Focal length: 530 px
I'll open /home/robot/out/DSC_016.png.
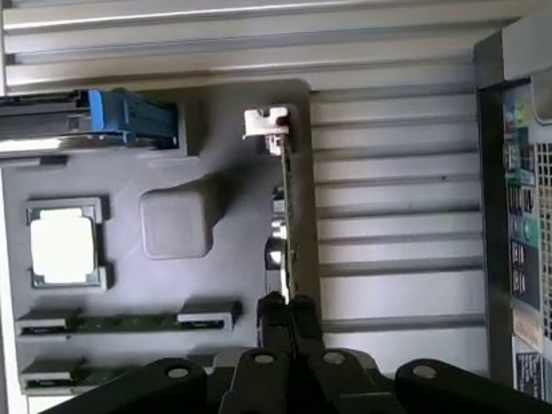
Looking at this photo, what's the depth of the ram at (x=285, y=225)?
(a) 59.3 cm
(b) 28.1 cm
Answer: b
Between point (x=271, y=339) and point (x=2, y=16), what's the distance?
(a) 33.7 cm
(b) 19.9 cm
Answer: a
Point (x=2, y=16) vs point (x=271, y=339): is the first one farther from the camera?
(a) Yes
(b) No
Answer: a
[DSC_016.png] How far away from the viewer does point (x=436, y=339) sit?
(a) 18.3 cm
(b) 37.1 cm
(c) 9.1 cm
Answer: b
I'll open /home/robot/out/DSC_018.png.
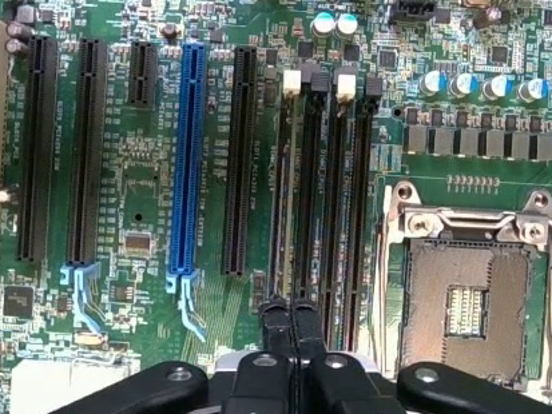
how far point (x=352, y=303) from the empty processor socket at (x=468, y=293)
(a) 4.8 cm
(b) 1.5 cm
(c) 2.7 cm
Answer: a
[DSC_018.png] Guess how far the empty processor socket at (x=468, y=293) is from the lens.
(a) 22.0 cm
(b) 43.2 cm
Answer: a
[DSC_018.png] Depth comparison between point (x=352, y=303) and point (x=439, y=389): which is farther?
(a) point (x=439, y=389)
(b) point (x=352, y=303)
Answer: b
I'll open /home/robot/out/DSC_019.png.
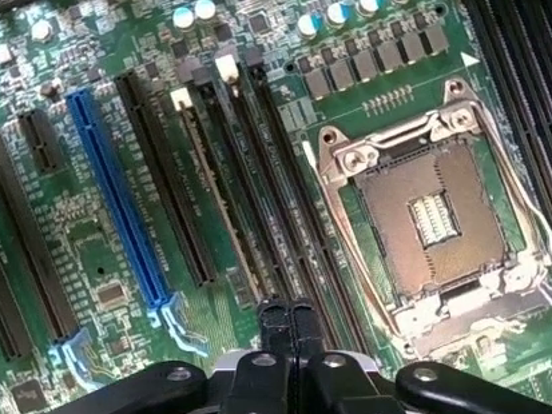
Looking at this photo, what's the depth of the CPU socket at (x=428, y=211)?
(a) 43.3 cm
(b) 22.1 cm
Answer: b
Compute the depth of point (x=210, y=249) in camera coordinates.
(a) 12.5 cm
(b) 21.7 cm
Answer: b
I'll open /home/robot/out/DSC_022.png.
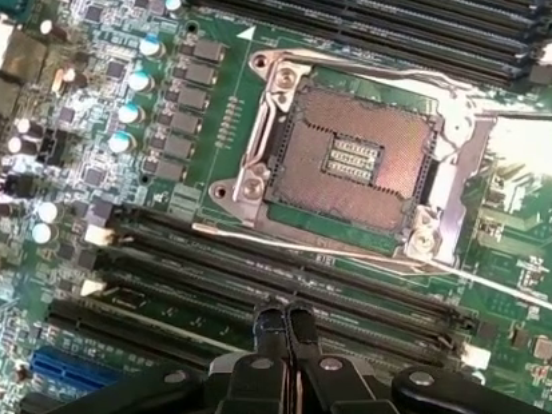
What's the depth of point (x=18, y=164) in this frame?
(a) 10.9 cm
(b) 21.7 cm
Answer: b
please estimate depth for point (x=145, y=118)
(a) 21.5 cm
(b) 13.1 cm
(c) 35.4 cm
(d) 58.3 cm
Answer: a
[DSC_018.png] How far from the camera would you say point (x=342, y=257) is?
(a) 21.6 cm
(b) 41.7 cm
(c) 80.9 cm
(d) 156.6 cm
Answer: a
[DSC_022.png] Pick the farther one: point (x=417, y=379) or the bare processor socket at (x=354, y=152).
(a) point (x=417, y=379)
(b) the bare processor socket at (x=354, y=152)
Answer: b
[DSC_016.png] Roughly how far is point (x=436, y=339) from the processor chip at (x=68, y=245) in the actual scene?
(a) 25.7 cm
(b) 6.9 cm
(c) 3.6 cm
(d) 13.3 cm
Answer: a
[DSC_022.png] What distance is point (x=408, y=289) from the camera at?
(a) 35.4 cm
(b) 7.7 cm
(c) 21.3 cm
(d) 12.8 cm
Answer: c
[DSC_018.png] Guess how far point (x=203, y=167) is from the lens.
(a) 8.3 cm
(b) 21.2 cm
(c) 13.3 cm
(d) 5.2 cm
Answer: b
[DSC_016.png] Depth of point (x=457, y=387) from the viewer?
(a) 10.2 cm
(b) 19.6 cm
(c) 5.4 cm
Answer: a
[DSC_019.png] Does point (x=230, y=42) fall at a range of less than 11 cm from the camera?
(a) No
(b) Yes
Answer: a
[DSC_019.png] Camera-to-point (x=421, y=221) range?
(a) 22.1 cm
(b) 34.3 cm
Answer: a
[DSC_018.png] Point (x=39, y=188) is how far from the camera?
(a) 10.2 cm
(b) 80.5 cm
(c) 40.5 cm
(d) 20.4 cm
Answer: d
